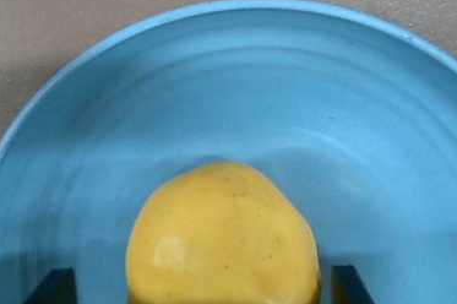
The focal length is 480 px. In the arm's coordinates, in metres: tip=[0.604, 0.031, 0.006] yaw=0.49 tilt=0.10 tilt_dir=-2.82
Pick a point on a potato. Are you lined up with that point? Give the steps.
Potato: at (222, 287)
Going straight down, the gripper lands at: (204, 283)
Error right in the picture ≈ 0.011 m
Error up in the picture ≈ 0.018 m
Picture right, in the arm's axes = (cos(yaw), sin(yaw)) = (cos(0.49), sin(0.49)) = (0.882, 0.471)
Picture up, in the arm's axes = (-sin(yaw), cos(yaw)) = (-0.471, 0.882)
Move = error right × picture right + error up × picture up = 0.011 × (0.882, 0.471) + 0.018 × (-0.471, 0.882) = (0.001, 0.021) m
Target = tip + move = (0.604, 0.031) + (0.001, 0.021) = (0.605, 0.052) m
Length of the move = √(0.001² + 0.021²) = 0.021 m
Lined up (within 0.02 m)? 0.021 ≥ 0.02, so no
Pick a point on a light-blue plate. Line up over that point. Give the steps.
Light-blue plate: at (417, 145)
Going straight down, the gripper lands at: (204, 283)
Error right in the picture ≈ 0.070 m
Error up in the picture ≈ 0.049 m
Picture right, in the arm's axes = (cos(yaw), sin(yaw)) = (cos(0.49), sin(0.49)) = (0.882, 0.471)
Picture up, in the arm's axes = (-sin(yaw), cos(yaw)) = (-0.471, 0.882)
Move = error right × picture right + error up × picture up = 0.070 × (0.882, 0.471) + 0.049 × (-0.471, 0.882) = (0.039, 0.076) m
Target = tip + move = (0.604, 0.031) + (0.039, 0.076) = (0.643, 0.107) m
Length of the move = √(0.039² + 0.076²) = 0.085 m
Already lined up (within 0.02 m)? 0.085 ≥ 0.02, so no
